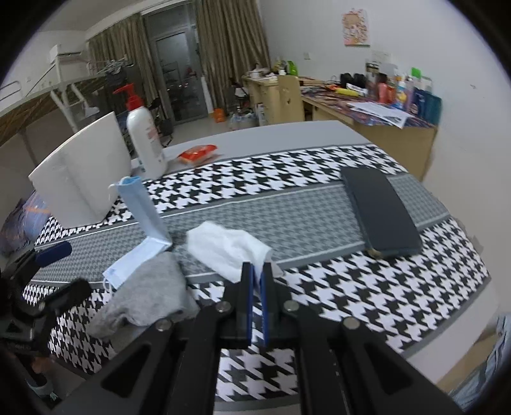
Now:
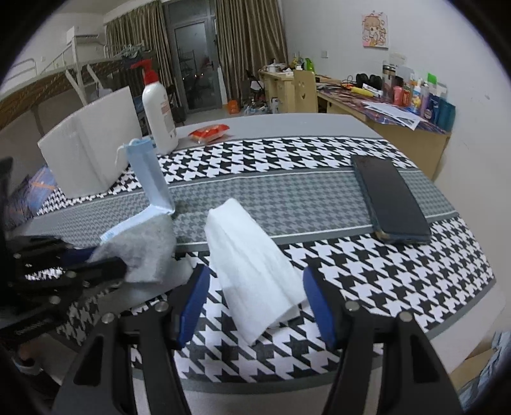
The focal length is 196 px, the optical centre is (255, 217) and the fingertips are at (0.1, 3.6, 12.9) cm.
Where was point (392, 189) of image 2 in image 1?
[382, 201]
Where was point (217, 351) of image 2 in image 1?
[227, 375]
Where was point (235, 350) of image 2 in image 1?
[243, 373]
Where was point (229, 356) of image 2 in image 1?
[238, 378]
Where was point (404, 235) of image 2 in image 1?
[395, 249]
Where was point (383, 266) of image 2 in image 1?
[375, 282]
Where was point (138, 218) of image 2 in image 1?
[138, 254]
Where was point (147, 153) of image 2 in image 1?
[138, 193]
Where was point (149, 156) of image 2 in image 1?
[140, 195]
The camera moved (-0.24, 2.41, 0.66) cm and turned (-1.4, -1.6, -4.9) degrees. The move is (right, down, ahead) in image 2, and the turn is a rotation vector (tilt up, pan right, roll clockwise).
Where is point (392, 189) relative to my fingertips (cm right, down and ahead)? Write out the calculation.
In image 1: (382, 201)
Lens distortion: too large to triangulate
Depth ≈ 20.1 cm
Right of the camera ≈ 17.1 cm
Down from the camera ≈ -3.5 cm
From the fingertips = (right, down, depth) - fingertips = (17.1, -3.5, 20.1) - (0.1, 3.6, 12.9) = (17.0, -7.1, 7.2) cm
If I closed now, would that point be between the fingertips? no
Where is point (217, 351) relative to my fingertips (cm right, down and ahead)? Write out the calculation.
In image 1: (227, 375)
Lens distortion: too large to triangulate
Depth ≈ 11.3 cm
Right of the camera ≈ -2.7 cm
Down from the camera ≈ 9.5 cm
From the fingertips = (right, down, depth) - fingertips = (-2.7, 9.5, 11.3) - (0.1, 3.6, 12.9) = (-2.8, 5.9, -1.6) cm
If I closed now, would that point be between the fingertips? no
